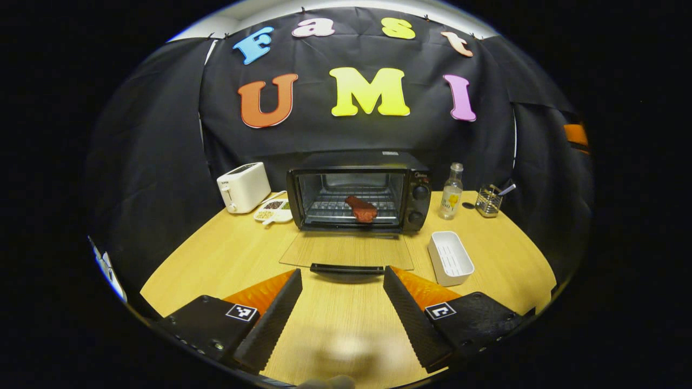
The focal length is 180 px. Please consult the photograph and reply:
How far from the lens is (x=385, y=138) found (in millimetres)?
640

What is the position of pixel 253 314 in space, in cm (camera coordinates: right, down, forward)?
(-4.7, 6.9, 6.1)

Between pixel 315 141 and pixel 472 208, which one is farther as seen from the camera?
pixel 315 141

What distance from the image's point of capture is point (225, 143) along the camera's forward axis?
62.3 centimetres

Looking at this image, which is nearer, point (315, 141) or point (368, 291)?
point (368, 291)

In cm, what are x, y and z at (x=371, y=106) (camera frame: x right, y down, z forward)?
(11.3, -42.4, 59.6)

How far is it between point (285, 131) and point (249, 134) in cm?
17.0

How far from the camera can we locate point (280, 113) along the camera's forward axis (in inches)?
23.70

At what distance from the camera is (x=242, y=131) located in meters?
0.614

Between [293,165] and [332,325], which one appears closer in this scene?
[332,325]

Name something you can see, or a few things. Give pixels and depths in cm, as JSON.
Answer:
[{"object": "empty white tray", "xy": [450, 258], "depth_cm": 29.0}, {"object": "small bottle", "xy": [451, 190], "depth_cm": 39.7}, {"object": "white toaster", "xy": [243, 186], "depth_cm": 48.9}, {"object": "black electric oven", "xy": [357, 190], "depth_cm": 56.4}, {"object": "spoon", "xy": [468, 206], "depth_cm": 47.8}, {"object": "wooden table", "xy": [216, 259], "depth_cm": 31.6}]

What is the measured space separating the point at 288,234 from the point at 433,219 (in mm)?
405

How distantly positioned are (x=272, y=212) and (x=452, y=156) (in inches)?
30.46

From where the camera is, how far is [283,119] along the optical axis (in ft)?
2.012

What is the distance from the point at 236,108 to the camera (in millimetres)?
564

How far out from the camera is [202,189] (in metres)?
0.620

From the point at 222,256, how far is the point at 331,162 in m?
0.383

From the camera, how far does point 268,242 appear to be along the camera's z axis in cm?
39.8
